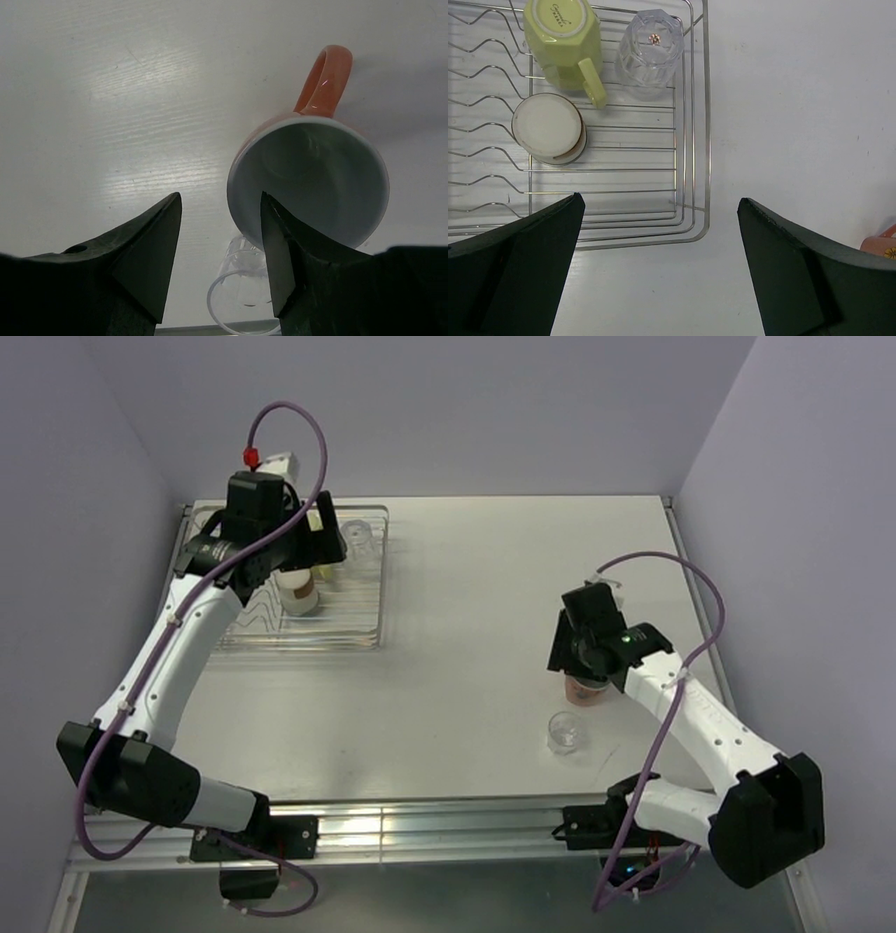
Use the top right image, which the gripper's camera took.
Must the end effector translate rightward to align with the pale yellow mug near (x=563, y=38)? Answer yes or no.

No

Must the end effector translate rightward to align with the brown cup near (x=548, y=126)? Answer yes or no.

No

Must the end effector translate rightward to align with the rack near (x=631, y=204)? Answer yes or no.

No

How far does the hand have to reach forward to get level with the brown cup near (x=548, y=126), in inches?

The brown cup near (x=548, y=126): 4.9 inches.

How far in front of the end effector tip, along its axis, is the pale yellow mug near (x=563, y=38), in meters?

0.175 meters forward.

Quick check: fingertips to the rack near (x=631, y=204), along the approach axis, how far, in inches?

Roughly 5.3 inches.

